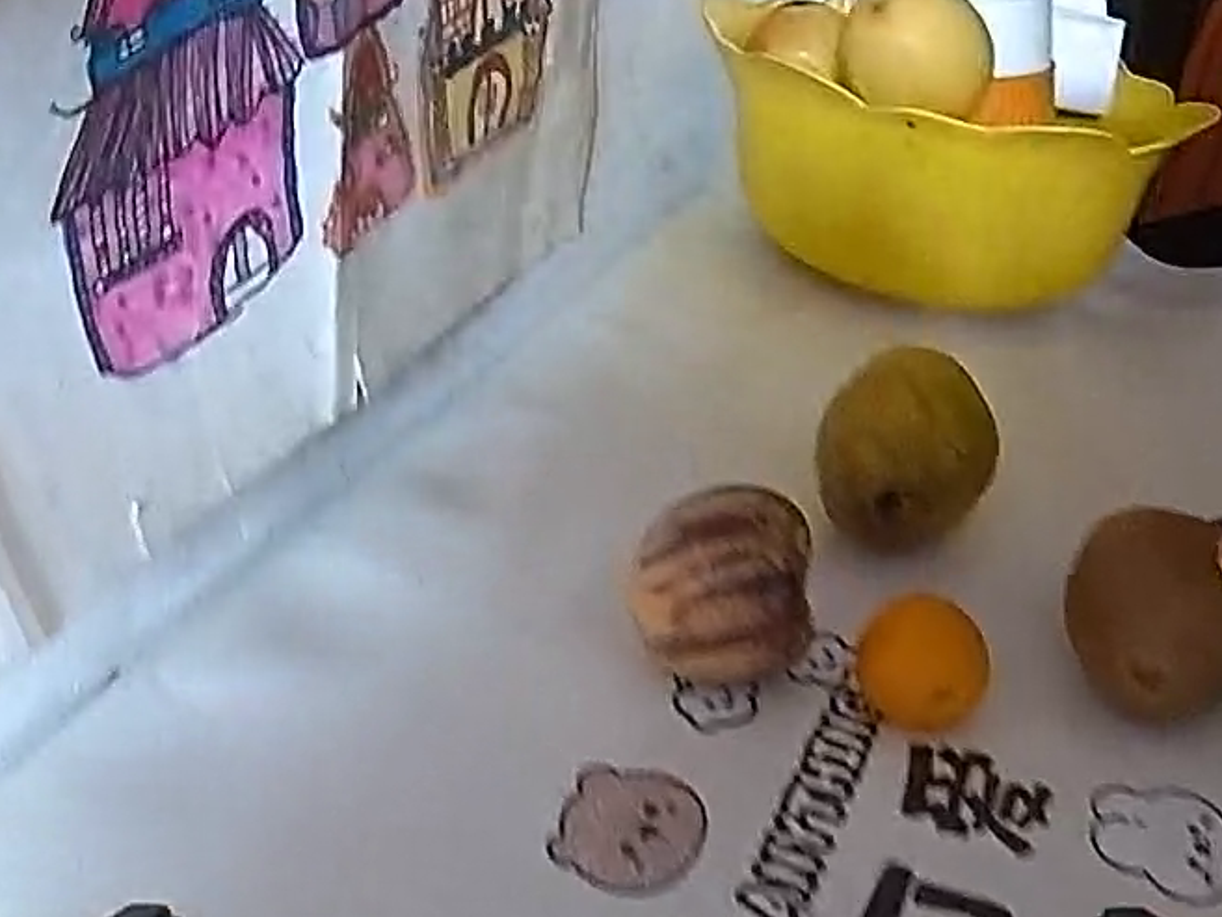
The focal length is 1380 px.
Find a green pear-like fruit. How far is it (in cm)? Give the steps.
Location: (906, 445)
Opposite edges: (838, 386), (967, 515)
Span in the image = √((967 - 838)² + (515 - 386)²) = 182 px
True span ≈ 5.3 cm
Depth = focal length · true span / span in the image = 1380 · 5.3 / 182 = 40.2 cm
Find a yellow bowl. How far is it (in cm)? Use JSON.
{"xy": [949, 190], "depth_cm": 48.9}
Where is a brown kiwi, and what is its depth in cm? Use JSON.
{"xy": [1157, 612], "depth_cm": 33.1}
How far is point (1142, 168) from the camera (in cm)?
50.8
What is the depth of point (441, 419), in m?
0.437
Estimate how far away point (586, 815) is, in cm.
30.7
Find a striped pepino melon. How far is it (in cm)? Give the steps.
Location: (720, 584)
Opposite edges: (719, 486), (719, 687)
Span in the image = 687 - 486 = 201 px
True span ≈ 4.9 cm
Depth = focal length · true span / span in the image = 1380 · 4.9 / 201 = 33.6 cm
